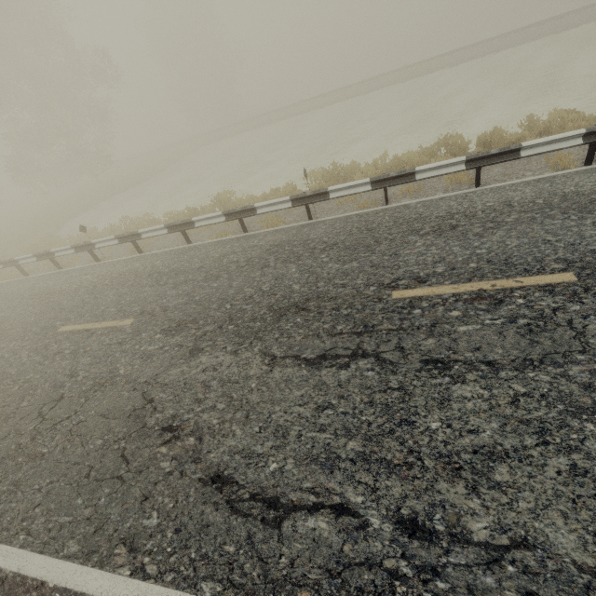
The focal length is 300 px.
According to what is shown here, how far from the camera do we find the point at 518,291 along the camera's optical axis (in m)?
3.87

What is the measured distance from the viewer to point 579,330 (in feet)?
10.6

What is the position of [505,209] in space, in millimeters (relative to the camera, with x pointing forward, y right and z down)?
(5559, 3865, -1659)

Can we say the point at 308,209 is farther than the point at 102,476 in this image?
Yes

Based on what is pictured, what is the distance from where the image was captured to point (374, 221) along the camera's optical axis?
6.75m

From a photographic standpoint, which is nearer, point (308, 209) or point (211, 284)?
point (211, 284)

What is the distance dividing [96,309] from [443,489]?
7.78 metres

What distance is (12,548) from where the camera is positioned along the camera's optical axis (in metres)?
3.26

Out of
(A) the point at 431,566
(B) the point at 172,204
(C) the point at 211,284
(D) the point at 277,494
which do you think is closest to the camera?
(A) the point at 431,566

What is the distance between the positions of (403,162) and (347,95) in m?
27.2

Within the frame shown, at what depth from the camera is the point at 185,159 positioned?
30984 millimetres

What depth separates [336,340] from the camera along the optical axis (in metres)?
4.12

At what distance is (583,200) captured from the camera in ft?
16.6

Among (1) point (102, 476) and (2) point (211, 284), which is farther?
(2) point (211, 284)

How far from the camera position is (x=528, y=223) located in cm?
497

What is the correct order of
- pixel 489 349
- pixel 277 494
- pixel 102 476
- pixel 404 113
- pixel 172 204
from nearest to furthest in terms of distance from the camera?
pixel 277 494
pixel 489 349
pixel 102 476
pixel 172 204
pixel 404 113

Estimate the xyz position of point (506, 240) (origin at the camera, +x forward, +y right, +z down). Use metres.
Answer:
(4.76, 3.33, -0.92)

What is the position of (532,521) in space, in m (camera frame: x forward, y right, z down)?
(2.22, 1.74, 1.66)
